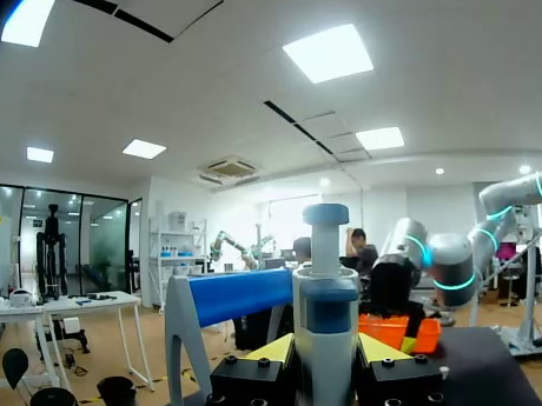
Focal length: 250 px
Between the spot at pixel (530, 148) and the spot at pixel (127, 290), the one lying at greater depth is the spot at pixel (127, 290).
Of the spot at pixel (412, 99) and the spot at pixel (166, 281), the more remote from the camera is the spot at pixel (166, 281).
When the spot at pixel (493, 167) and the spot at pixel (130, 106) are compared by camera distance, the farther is the spot at pixel (493, 167).
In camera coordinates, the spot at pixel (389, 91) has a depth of 2.18 metres.
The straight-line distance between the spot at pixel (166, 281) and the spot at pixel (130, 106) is 3.14 metres.
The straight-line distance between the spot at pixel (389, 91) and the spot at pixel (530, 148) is 2.87 metres.
